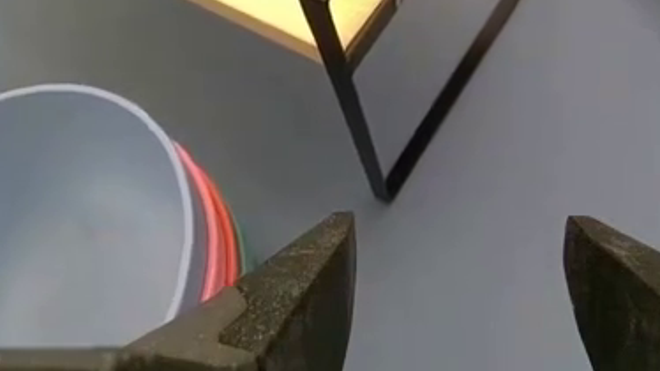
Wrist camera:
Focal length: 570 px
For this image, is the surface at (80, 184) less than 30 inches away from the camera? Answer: Yes.
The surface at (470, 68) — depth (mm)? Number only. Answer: 360
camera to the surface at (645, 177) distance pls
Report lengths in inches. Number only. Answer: 12.0
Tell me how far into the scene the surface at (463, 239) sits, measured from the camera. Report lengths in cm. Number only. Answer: 31.7
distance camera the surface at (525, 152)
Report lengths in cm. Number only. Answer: 32.8
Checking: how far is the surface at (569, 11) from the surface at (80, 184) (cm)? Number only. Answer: 30.8
